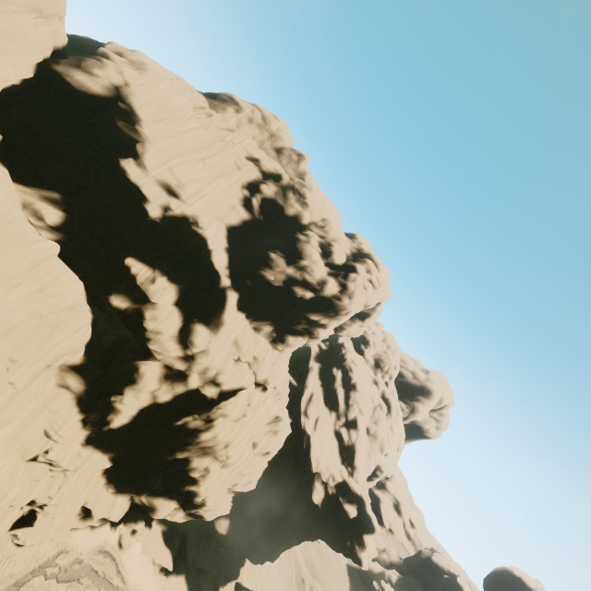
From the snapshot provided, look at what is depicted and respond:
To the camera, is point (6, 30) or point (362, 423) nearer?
point (6, 30)

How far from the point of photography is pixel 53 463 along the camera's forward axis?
65.1ft

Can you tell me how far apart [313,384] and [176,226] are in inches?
1234

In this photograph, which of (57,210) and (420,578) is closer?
(57,210)

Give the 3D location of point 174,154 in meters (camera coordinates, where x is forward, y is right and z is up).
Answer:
(27.12, -11.15, 12.93)

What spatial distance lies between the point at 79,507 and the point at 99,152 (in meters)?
28.0

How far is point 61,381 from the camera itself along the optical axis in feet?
70.3

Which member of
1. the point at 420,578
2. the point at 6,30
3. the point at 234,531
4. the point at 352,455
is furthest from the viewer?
the point at 420,578

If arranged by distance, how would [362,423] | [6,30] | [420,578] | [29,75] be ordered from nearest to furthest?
[6,30]
[29,75]
[362,423]
[420,578]

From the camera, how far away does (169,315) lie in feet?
84.1

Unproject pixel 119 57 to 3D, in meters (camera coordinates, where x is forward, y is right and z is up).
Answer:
(25.70, -15.30, 20.68)

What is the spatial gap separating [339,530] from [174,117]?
51.8 metres

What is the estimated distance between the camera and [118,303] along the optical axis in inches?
961

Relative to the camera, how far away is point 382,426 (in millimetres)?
49750

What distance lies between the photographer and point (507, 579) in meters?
76.1

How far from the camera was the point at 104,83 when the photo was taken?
953 inches

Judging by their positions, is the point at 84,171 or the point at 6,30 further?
the point at 84,171

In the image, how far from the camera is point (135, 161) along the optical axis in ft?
83.9

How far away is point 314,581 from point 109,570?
1945 inches

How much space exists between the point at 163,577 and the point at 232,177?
42709mm

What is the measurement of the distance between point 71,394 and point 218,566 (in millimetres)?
31108

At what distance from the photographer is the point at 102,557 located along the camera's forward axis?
24312mm

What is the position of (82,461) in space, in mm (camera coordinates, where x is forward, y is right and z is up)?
(21484, -15475, -12051)
